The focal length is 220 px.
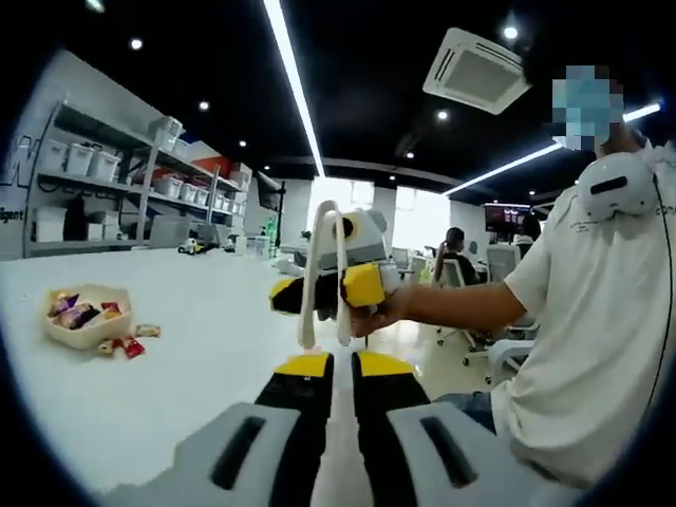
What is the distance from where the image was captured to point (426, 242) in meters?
5.559

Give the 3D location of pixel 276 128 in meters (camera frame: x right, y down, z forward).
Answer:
(-1.219, -2.324, 3.520)

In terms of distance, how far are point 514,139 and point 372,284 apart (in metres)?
4.151

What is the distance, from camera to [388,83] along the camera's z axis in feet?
7.083

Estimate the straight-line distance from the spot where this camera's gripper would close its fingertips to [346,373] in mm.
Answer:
148

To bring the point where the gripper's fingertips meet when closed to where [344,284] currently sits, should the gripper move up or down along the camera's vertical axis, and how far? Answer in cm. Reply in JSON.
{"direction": "up", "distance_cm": 3.5}

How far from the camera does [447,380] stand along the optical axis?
1.335 m

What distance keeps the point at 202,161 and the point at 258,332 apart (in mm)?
4199

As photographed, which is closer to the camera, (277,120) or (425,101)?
(425,101)

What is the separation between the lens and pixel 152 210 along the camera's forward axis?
6.925 ft

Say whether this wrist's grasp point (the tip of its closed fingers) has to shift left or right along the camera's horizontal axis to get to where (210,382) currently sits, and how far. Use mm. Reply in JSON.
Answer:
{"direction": "left", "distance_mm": 131}

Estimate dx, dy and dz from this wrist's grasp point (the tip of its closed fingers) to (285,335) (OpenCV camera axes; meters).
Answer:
(-0.087, 0.078, 0.204)

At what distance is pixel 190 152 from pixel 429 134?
13.479 feet

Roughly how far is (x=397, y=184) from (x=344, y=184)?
1.416 metres

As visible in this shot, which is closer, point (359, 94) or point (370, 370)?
point (370, 370)

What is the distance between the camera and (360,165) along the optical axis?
16.183 feet

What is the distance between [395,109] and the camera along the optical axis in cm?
271.4

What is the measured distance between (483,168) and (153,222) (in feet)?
18.686

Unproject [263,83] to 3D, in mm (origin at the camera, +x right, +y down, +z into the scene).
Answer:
(-1057, -2288, 2209)

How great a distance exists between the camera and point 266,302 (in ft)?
1.586

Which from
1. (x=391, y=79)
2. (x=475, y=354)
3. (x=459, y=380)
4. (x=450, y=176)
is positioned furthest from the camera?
(x=450, y=176)

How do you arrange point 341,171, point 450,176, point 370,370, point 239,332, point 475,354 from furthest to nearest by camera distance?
point 341,171 → point 450,176 → point 475,354 → point 239,332 → point 370,370

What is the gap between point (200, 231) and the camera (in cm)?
278.6

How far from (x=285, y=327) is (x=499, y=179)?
5.522 meters

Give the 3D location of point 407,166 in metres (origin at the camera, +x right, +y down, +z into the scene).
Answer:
(1.541, -2.084, 4.848)

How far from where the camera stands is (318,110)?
2.972 metres
